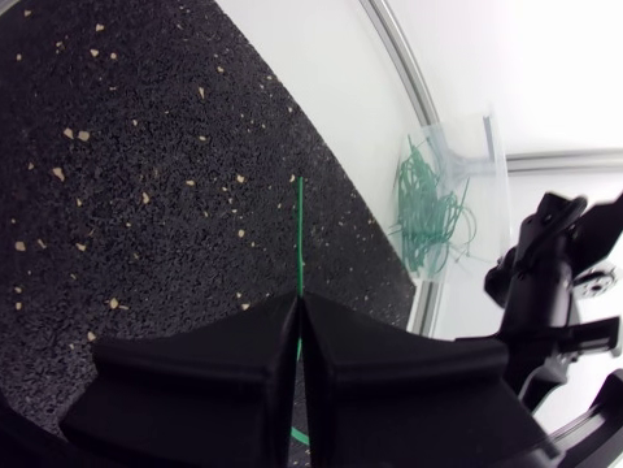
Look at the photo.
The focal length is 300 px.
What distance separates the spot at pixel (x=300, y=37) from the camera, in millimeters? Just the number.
255
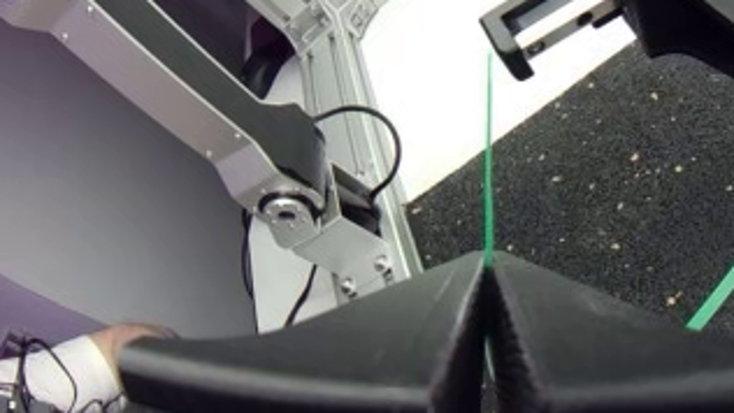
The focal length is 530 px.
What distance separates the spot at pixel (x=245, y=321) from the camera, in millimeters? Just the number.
1737
